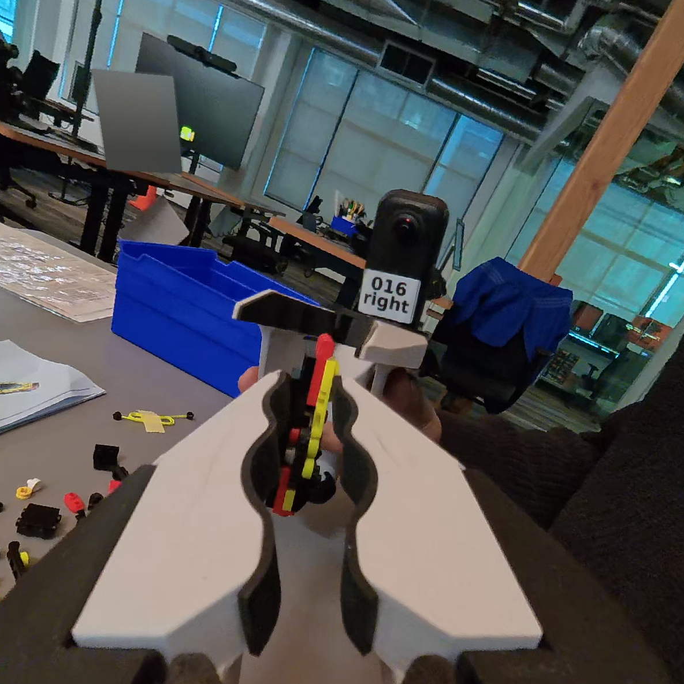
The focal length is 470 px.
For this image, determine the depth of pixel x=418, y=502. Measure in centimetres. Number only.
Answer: 8.3
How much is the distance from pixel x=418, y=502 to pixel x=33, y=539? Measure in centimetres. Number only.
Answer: 24.7
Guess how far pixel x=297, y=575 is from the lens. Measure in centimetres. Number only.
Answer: 29.0
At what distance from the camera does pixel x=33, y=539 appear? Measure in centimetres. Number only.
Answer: 23.0
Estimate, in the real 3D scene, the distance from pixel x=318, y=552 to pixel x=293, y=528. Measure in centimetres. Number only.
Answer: 2.7
